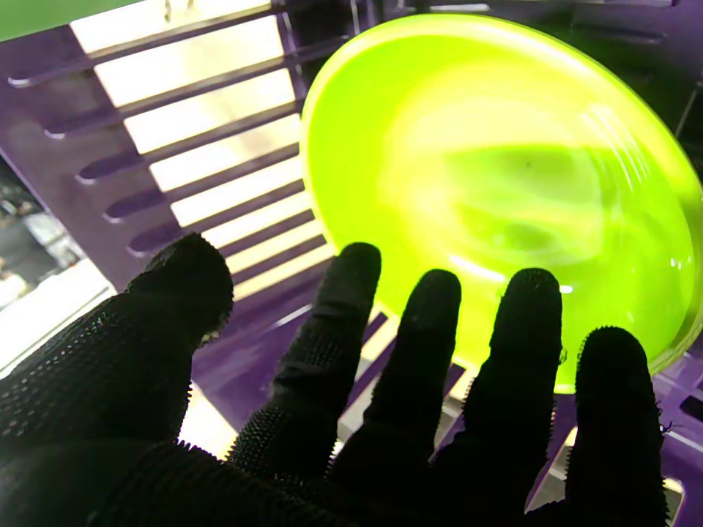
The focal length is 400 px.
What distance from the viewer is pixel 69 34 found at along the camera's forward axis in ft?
0.477

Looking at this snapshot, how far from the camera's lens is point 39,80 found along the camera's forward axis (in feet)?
0.483

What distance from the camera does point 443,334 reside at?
0.424 ft

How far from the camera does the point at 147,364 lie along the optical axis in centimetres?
6.6

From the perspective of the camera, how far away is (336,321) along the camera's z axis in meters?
0.125

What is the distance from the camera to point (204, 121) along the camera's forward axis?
0.618 feet

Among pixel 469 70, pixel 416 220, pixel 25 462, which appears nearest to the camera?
pixel 25 462

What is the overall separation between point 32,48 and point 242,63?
7.6cm

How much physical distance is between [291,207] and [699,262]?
0.186 meters

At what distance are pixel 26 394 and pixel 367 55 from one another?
0.133 m

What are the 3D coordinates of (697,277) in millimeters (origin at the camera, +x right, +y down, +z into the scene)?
(91, 4, 103)

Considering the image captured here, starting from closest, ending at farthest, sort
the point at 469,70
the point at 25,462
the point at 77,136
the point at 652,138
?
the point at 25,462
the point at 652,138
the point at 469,70
the point at 77,136

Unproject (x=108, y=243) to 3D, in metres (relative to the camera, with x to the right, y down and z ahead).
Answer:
(-0.116, -0.010, 0.193)

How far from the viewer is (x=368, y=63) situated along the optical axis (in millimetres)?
144

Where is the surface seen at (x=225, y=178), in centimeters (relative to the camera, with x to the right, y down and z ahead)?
(-6.4, -4.3, 20.4)

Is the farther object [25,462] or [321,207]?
[321,207]

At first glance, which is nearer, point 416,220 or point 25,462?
point 25,462

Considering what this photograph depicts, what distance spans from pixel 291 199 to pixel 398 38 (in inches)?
4.77

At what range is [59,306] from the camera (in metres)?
2.294

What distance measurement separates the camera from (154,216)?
19.8 cm

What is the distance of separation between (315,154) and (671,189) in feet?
0.419

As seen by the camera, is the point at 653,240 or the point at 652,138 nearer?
the point at 652,138
